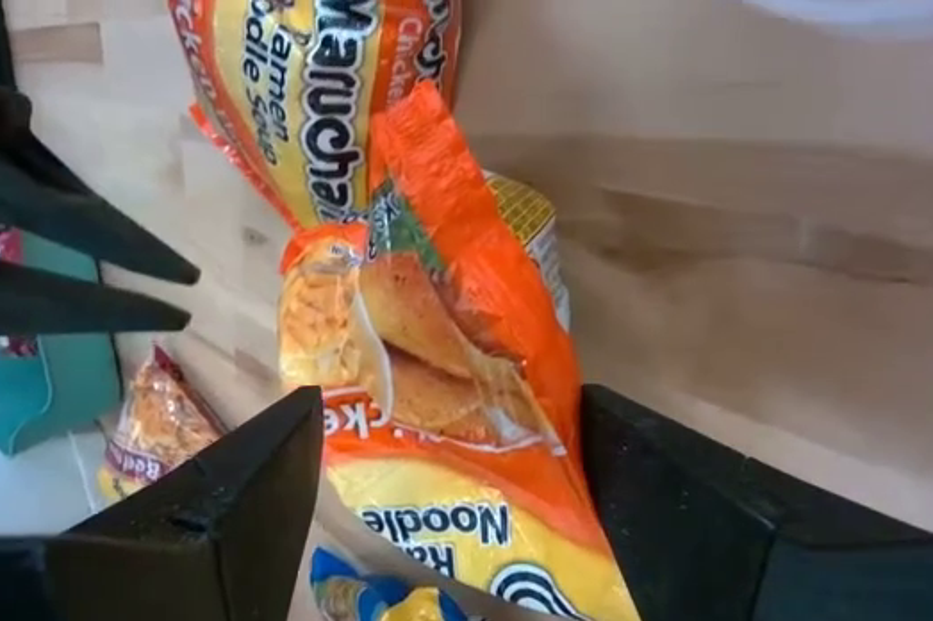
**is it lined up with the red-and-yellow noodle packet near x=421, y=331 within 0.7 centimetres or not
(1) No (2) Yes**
1

